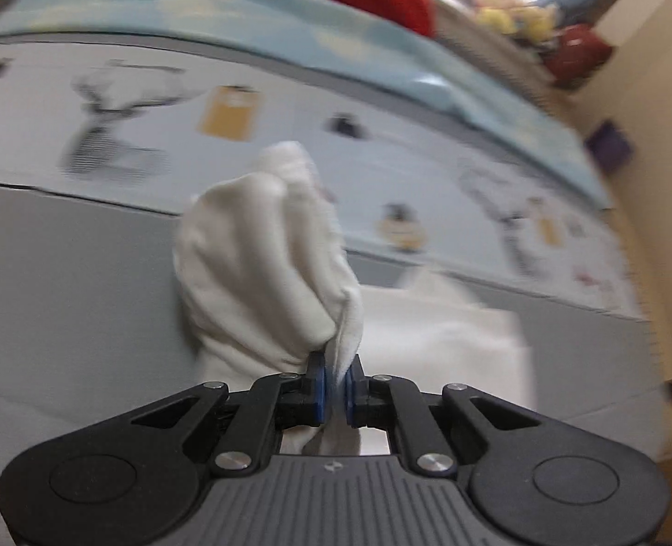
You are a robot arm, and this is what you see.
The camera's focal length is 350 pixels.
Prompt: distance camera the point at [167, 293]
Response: 27.4 cm

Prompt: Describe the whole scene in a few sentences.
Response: A black two-fingered gripper is pinching a piece of white cloth over a grey surface that looks like bedding. The bedding has a pale band printed with deer and small tag-like shapes, and a light blue strip runs beyond it. Some blurry colourful items are visible in the upper right.

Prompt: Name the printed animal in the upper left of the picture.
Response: A deer with antlers

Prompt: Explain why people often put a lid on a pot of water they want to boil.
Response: A lid traps heat and steam, so the water boils faster.

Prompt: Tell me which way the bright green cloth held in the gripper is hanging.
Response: The cloth in the gripper is white, not bright green, and it is bunched up between the fingertips.

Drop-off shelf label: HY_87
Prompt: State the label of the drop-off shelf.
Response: The drop-off shelf is labelled HY_87.

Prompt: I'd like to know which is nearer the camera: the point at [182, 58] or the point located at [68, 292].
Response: The point located at [68, 292]

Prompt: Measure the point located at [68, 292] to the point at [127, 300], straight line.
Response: 5.9 cm

